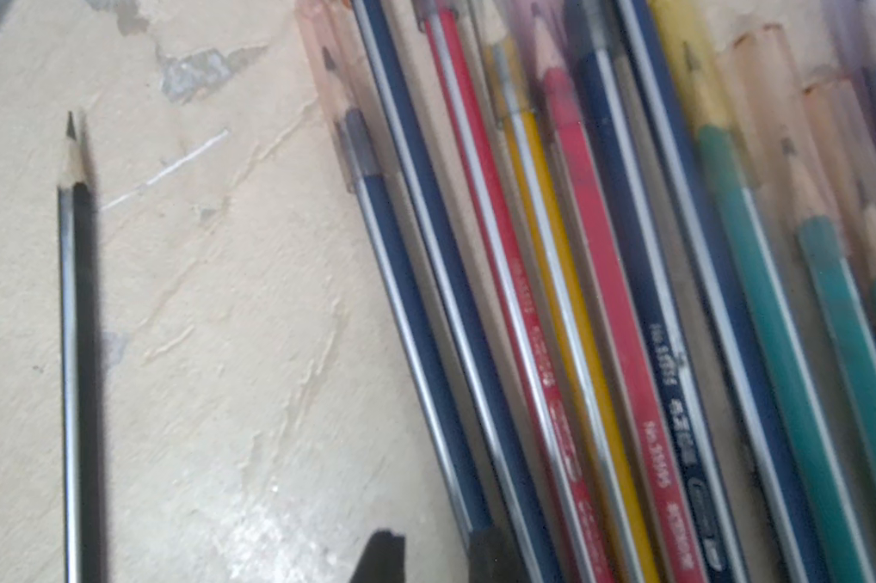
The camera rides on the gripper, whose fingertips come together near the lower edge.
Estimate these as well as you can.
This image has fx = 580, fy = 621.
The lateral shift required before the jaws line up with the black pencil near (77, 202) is 0.089 meters to the left.
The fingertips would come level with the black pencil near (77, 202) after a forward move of 0.067 meters.
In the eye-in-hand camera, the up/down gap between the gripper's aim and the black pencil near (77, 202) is 0.033 meters up.
